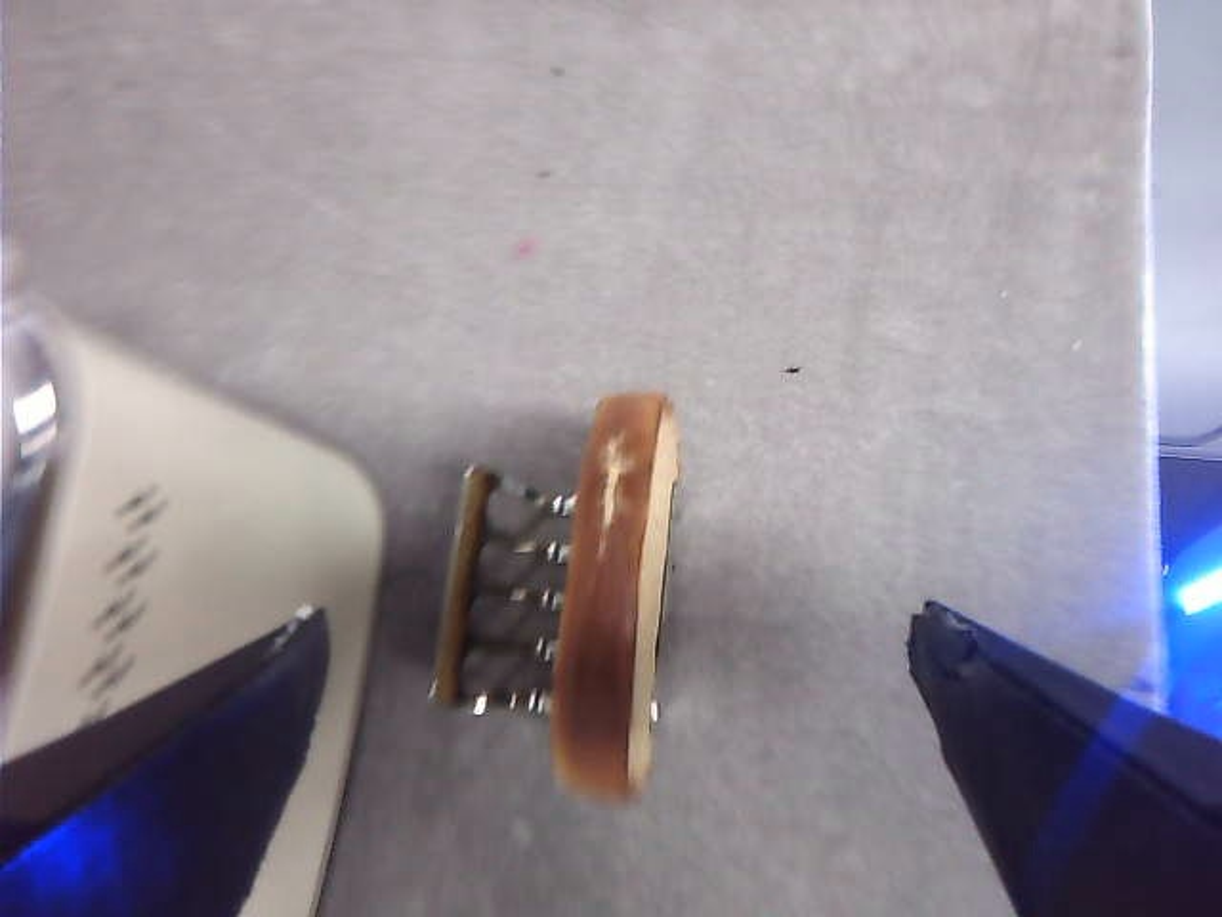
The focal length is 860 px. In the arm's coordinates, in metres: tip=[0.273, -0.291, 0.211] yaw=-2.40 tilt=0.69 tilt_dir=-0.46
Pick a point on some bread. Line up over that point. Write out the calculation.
Bread: at (615, 593)
Where the gripper would land: (783, 675)
Error right in the picture: about -0.020 m
Error up in the picture: about 0.015 m
Picture right, in the arm's axes = (cos(yaw), sin(yaw)) = (cos(-2.40), sin(-2.40)) = (-0.737, -0.675)
Picture up, in the arm's axes = (-sin(yaw), cos(yaw)) = (0.675, -0.737)
Move = error right * picture right + error up * picture up = -0.020 * (-0.737, -0.675) + 0.015 * (0.675, -0.737) = (0.025, 0.002) m
Target = tip + move = (0.273, -0.291) + (0.025, 0.002) = (0.298, -0.289) m
Length of the move = sqrt(0.025^2 + 0.002^2) = 0.025 m
Already lined up (within 0.02 m)? 0.025 >= 0.02, so no
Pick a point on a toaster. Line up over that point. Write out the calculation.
Toaster: at (172, 574)
Where the gripper would land: (783, 675)
Error right in the picture: about -0.146 m
Error up in the picture: about 0.025 m
Picture right, in the arm's axes = (cos(yaw), sin(yaw)) = (cos(-2.40), sin(-2.40)) = (-0.737, -0.675)
Picture up, in the arm's axes = (-sin(yaw), cos(yaw)) = (0.675, -0.737)
Move = error right * picture right + error up * picture up = -0.146 * (-0.737, -0.675) + 0.025 * (0.675, -0.737) = (0.124, 0.080) m
Target = tip + move = (0.273, -0.291) + (0.124, 0.080) = (0.397, -0.211) m
Length of the move = sqrt(0.124^2 + 0.080^2) = 0.148 m
Already lined up (within 0.02 m)? 0.148 >= 0.02, so no
